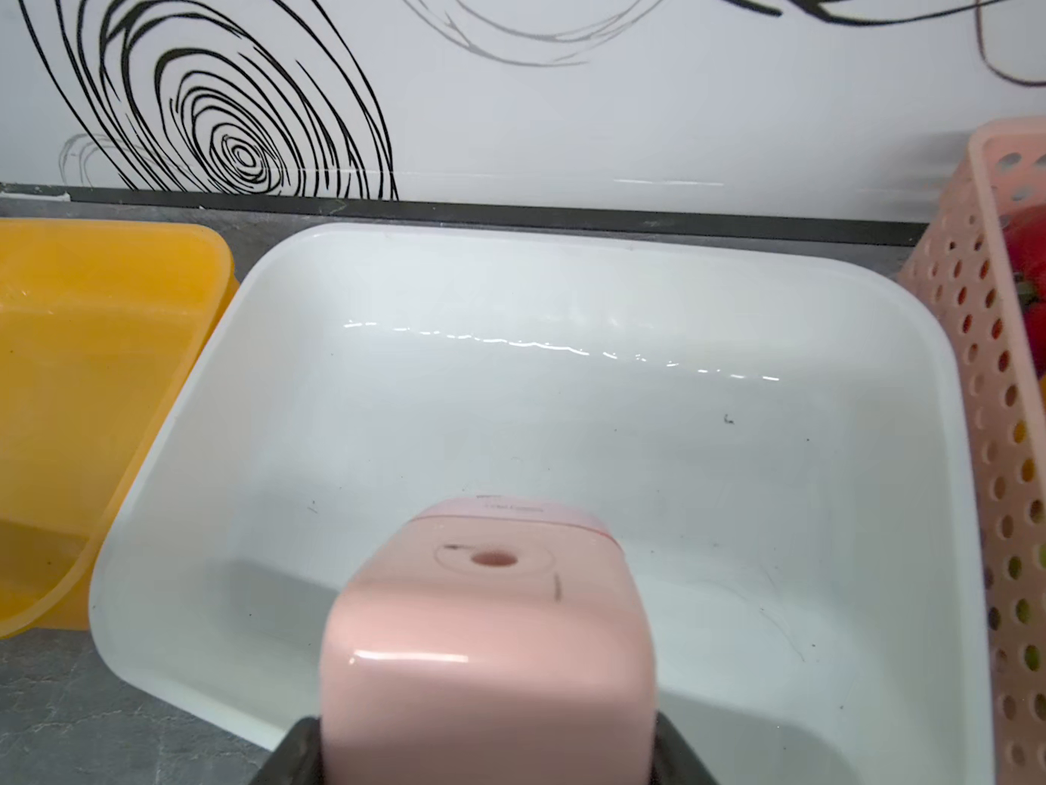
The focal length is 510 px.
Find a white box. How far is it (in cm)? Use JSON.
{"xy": [552, 251], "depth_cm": 27.1}
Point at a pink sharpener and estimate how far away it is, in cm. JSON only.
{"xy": [486, 653], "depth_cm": 7.1}
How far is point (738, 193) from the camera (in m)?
0.356
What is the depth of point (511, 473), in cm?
29.4
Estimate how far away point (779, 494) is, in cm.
26.2
